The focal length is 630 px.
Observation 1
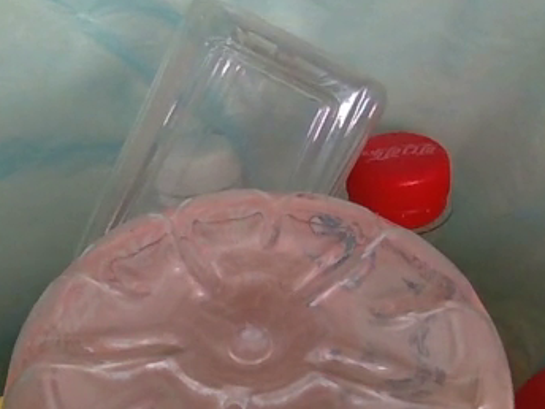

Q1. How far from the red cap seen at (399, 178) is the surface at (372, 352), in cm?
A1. approx. 11.4 cm

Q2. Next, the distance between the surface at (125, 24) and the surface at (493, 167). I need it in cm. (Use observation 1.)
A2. approx. 11.3 cm

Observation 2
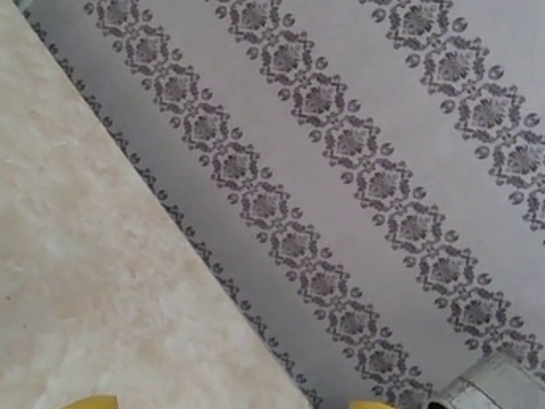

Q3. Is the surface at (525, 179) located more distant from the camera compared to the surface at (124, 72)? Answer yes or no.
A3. no

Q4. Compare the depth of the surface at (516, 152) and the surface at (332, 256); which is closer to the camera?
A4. the surface at (516, 152)

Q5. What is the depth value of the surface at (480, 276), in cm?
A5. approx. 69.9 cm

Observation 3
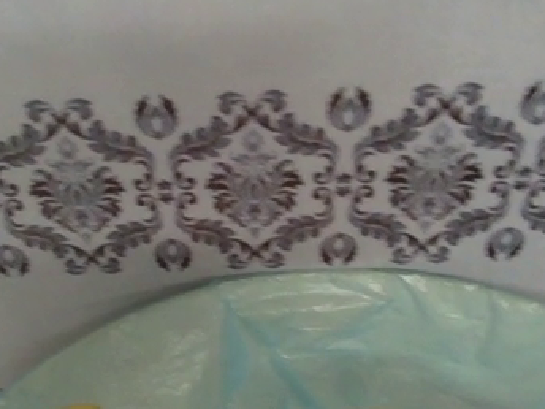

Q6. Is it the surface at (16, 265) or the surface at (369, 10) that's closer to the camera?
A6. the surface at (369, 10)

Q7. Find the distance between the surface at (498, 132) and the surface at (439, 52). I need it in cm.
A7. approx. 3.5 cm

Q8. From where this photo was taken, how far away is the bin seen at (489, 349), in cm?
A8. approx. 22.3 cm

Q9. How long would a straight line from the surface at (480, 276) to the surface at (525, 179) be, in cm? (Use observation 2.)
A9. approx. 11.6 cm

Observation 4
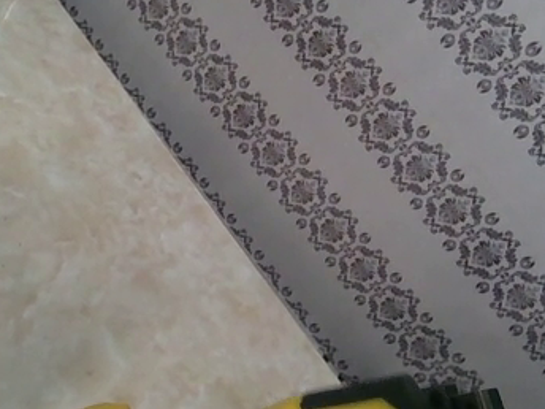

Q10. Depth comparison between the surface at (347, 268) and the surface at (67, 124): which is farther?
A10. the surface at (347, 268)

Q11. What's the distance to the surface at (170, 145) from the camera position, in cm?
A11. approx. 83.0 cm

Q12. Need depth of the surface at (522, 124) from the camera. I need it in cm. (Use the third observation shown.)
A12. approx. 20.2 cm

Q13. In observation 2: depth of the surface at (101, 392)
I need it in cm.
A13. approx. 50.6 cm

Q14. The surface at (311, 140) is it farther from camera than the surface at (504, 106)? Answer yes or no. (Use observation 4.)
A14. yes

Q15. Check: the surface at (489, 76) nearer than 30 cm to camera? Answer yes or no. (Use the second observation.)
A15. no

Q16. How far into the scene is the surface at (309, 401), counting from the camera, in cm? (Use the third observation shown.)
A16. approx. 24.3 cm

